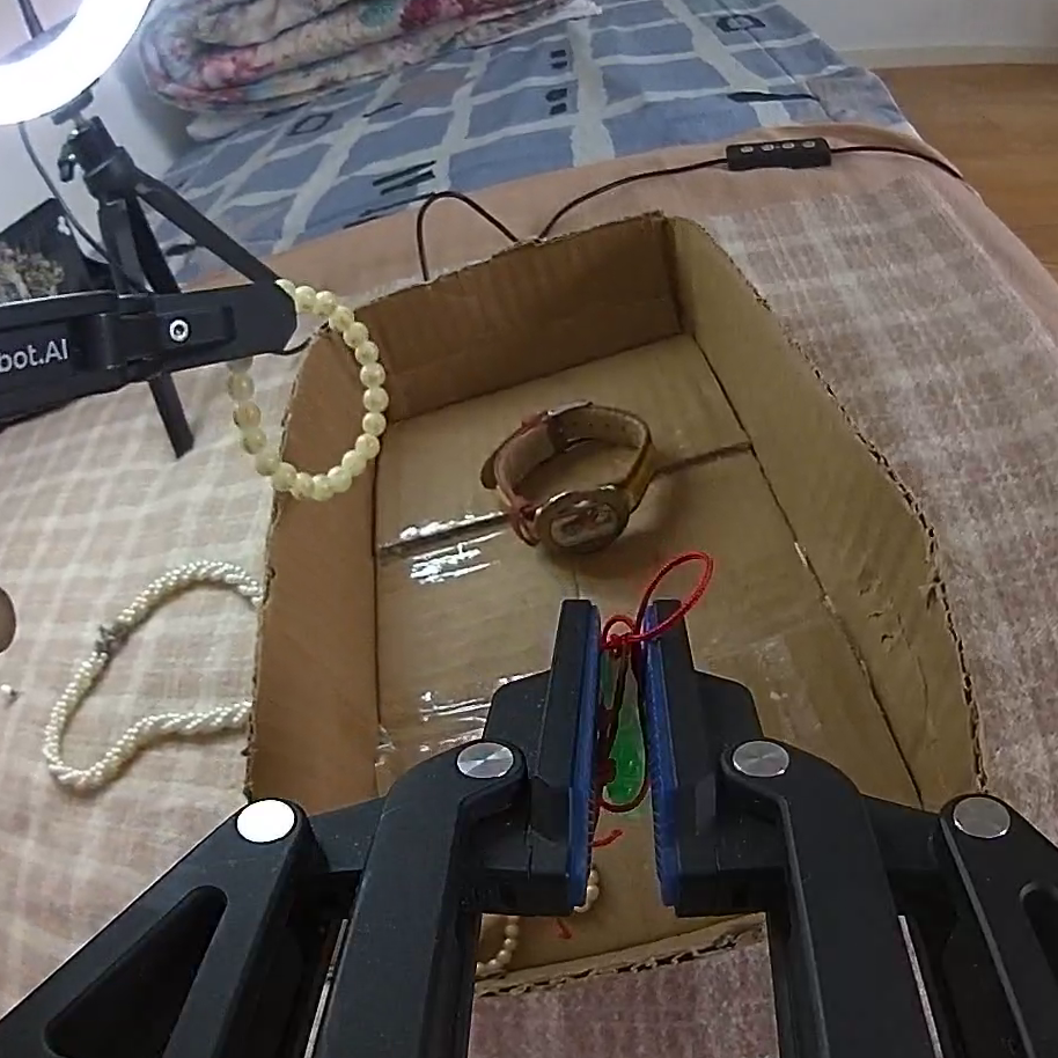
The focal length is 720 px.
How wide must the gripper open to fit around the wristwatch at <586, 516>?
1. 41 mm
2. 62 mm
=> 2
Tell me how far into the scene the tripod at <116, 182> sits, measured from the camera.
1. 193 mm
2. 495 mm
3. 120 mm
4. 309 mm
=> 4
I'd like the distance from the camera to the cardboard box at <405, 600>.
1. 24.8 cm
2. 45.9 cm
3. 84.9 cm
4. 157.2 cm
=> 1
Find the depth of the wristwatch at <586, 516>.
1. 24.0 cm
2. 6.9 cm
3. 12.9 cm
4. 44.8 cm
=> 1
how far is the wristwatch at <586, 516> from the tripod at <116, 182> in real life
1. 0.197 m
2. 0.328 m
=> 2
